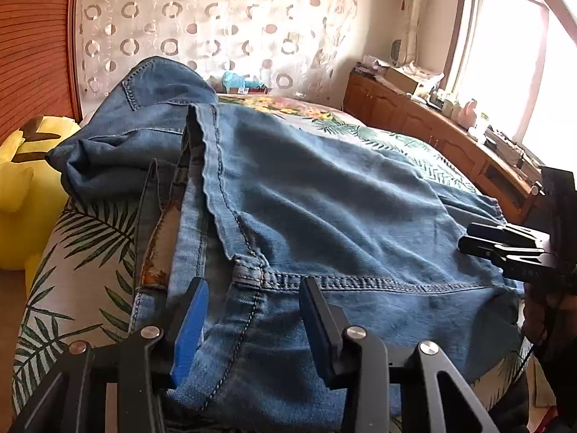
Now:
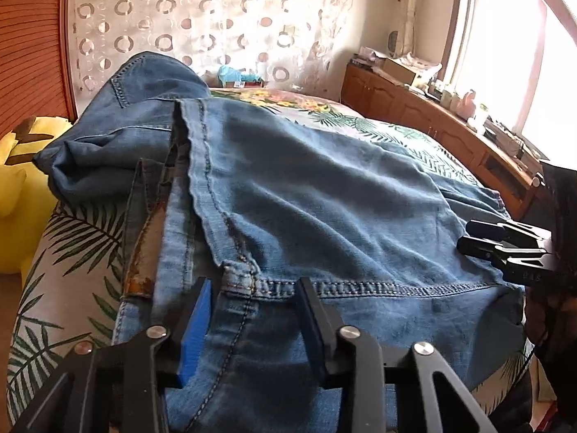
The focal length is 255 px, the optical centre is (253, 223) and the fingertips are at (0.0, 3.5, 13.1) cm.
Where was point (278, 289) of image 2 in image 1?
[286, 281]
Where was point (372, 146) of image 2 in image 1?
[373, 153]
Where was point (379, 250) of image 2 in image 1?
[379, 251]
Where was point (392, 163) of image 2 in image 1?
[393, 169]
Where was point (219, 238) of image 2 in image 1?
[230, 234]
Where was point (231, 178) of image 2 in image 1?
[241, 180]
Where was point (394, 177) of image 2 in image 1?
[393, 182]
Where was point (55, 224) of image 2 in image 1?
[66, 220]
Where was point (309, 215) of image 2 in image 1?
[314, 215]
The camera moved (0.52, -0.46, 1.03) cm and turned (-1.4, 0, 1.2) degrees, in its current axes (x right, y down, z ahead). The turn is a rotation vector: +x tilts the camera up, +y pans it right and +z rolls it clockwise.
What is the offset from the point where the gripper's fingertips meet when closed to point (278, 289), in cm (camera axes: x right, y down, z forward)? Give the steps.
In image 1: (286, 281)
Lens distortion: too large to triangulate
Estimated depth ~ 11.3 cm
Right of the camera = (x - centre x) * depth / focal length = (278 - 253) * 11.3 / 255 = 1.1 cm
Down from the camera = (y - centre y) * depth / focal length = (289 - 223) * 11.3 / 255 = 2.9 cm
Offset = (right, down, depth) - fingertips = (1.1, 2.9, 11.3) - (0.0, 3.5, 13.1) = (1.1, -0.6, -1.8) cm
Between the fingers? yes
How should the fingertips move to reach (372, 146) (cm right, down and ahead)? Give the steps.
In image 1: (373, 153)
Lens distortion: too large to triangulate
Estimated depth ~ 22.4 cm
Right of the camera ~ 11.7 cm
Down from the camera ~ -7.6 cm
Offset = (right, down, depth) - fingertips = (11.7, -7.6, 22.4) - (0.0, 3.5, 13.1) = (11.7, -11.1, 9.3) cm
Between the fingers? no
